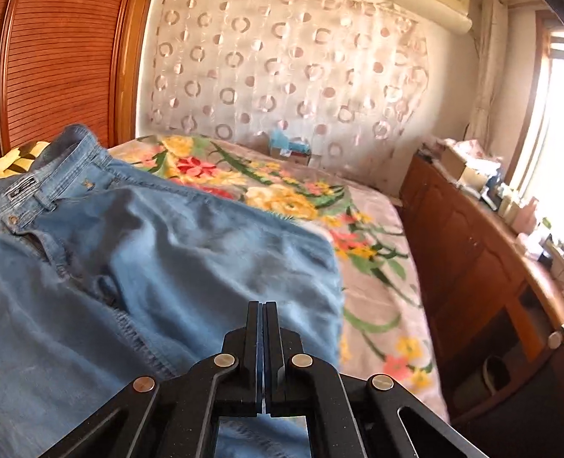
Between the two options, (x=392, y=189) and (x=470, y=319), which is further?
(x=392, y=189)

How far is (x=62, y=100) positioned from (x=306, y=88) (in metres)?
1.608

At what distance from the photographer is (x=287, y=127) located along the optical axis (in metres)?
1.974

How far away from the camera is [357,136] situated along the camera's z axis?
1.914 m

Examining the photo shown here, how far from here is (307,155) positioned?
1898mm

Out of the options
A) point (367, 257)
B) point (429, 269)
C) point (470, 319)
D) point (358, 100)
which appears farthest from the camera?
point (358, 100)

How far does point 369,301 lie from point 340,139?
1.614m

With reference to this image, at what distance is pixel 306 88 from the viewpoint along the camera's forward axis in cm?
182.0

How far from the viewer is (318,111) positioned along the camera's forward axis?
6.207 ft

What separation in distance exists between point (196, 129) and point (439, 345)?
2.251 m

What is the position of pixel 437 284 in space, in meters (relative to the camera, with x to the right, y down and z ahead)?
(0.903, 0.297, 1.344)

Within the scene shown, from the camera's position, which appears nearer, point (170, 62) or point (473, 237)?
point (473, 237)

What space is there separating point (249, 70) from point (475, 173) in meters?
1.710

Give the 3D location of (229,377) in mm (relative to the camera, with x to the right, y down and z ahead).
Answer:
(-15, 46, 73)

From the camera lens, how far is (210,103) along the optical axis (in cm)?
190.3

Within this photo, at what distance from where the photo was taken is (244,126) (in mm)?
1976

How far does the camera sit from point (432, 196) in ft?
5.251
